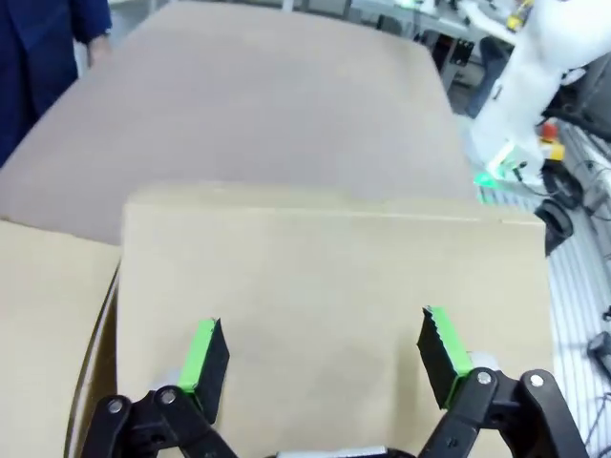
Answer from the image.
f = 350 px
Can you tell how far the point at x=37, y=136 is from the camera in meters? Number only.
0.341

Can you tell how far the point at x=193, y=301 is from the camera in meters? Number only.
0.140

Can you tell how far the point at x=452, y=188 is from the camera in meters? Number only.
0.403

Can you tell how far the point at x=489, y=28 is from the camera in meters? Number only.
1.283

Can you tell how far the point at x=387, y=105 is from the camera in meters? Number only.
0.482

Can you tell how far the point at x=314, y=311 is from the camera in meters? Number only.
0.147

